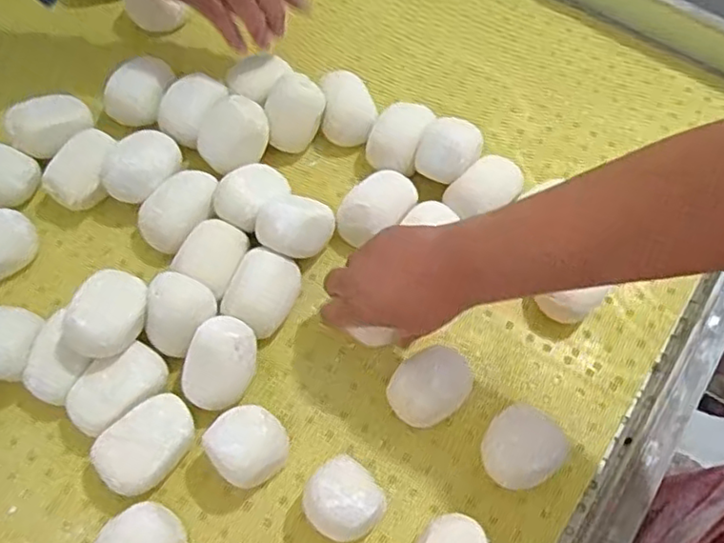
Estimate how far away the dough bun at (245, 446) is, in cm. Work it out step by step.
Edge pixels: (223, 412), (271, 478)
Real size: about 6.1 cm
Size in the image = sqrt((271 - 223)^2 + (478 - 412)^2) = 82 px
Focal length: about 640 px
Depth = focal length * real size / size in the image = 640 * 6.1 / 82 = 47.6 cm
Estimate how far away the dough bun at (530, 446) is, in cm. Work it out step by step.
Edge pixels: (490, 478), (553, 420)
Real size: about 6.4 cm
Size in the image = sqrt((553 - 490)^2 + (478 - 420)^2) = 86 px
Depth = focal length * real size / size in the image = 640 * 6.4 / 86 = 47.6 cm
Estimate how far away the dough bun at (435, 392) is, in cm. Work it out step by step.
Edge pixels: (392, 411), (468, 362)
Real size: about 6.9 cm
Size in the image = sqrt((468 - 392)^2 + (411 - 362)^2) = 90 px
Depth = focal length * real size / size in the image = 640 * 6.9 / 90 = 49.1 cm
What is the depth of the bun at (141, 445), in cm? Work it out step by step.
Edge pixels: (101, 480), (190, 411)
Real size: about 8.4 cm
Size in the image = sqrt((190 - 101)^2 + (480 - 411)^2) = 113 px
Depth = focal length * real size / size in the image = 640 * 8.4 / 113 = 47.6 cm
